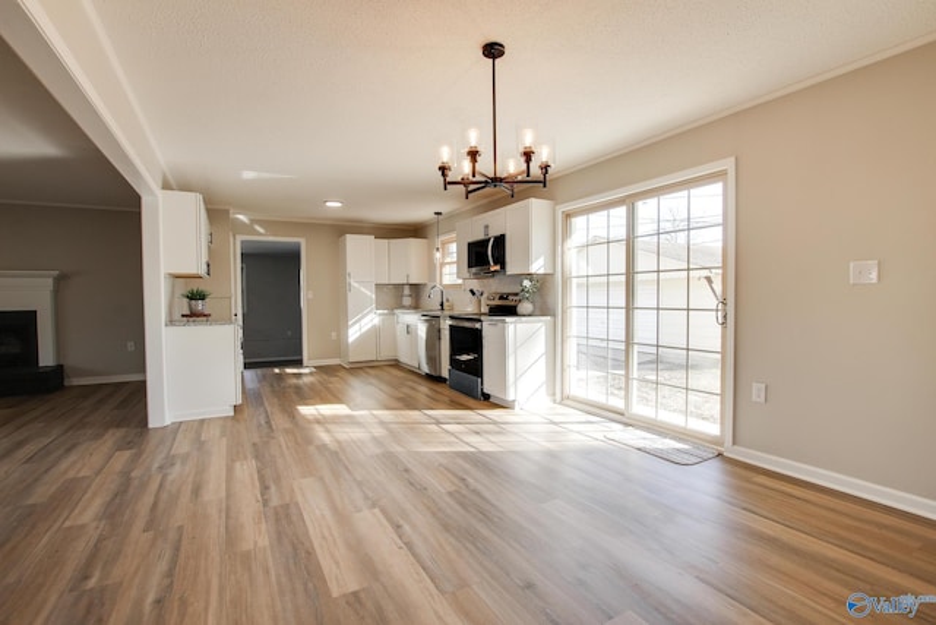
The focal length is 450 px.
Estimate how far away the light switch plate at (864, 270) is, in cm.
246.9
